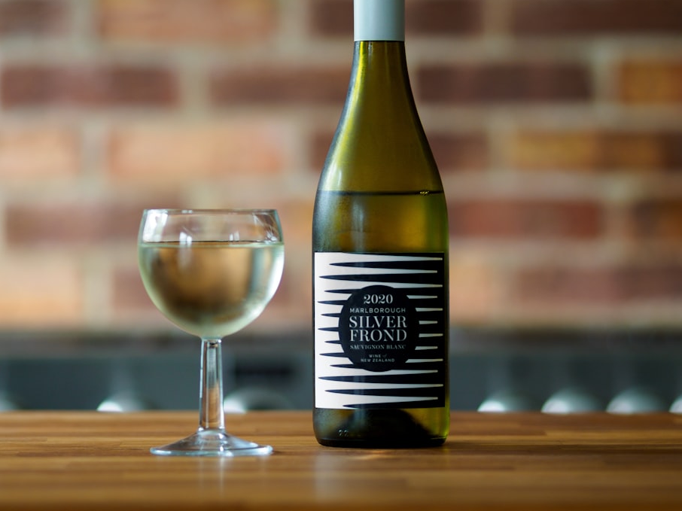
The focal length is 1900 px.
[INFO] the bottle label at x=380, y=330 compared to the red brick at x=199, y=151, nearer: The bottle label.
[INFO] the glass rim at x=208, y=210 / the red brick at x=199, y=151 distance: 0.83 m.
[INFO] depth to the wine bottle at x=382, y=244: 1.25 m.
